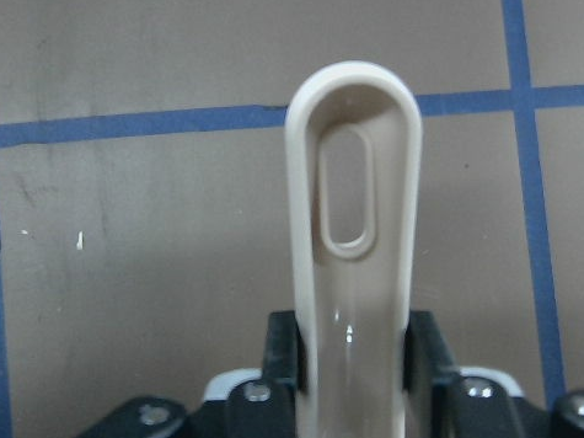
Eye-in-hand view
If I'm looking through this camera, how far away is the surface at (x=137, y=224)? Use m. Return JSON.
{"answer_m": 0.248}
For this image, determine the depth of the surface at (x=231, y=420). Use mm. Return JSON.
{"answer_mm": 102}
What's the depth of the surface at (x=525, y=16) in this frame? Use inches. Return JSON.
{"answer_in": 10.0}
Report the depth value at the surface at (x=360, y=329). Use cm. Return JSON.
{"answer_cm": 16.6}
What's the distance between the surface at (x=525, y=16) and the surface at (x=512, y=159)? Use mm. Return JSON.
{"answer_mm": 66}
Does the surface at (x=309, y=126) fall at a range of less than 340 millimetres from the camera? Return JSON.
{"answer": true}
